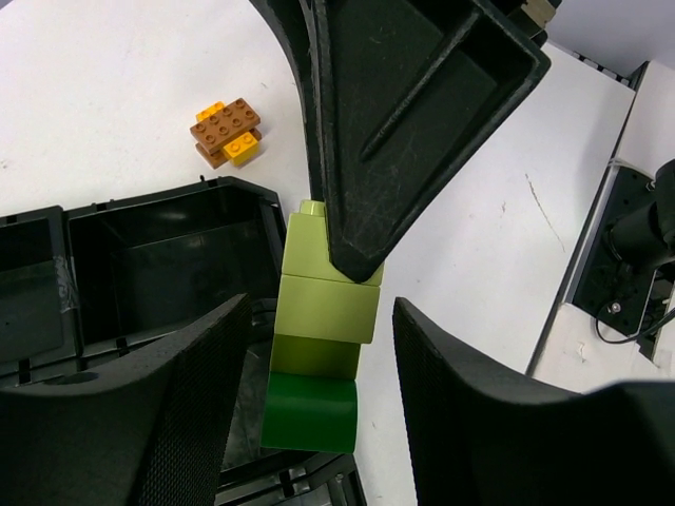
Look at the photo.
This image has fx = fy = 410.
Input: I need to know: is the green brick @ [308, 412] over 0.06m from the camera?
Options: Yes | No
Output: Yes
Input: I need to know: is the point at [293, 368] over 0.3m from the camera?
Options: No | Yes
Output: No
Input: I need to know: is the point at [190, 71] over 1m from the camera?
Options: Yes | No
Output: No
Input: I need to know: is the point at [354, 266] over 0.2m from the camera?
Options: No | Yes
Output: No
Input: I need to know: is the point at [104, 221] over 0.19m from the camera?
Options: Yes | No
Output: Yes
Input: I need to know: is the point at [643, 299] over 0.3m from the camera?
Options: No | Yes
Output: Yes
